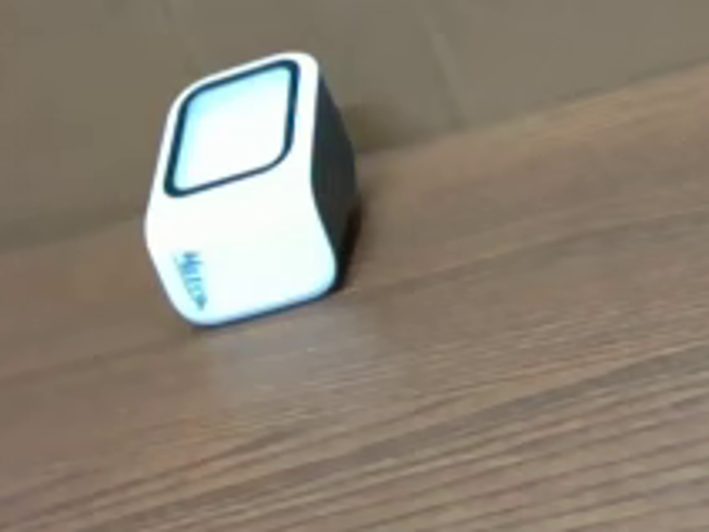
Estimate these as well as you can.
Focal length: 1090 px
| the spot at pixel (85, 142) depth estimate | 74.3 cm |
| depth reading for the spot at pixel (506, 135) | 61.7 cm |
| the spot at pixel (583, 152) distance to camera | 56.1 cm |
| the spot at pixel (483, 530) distance from lens | 36.6 cm |
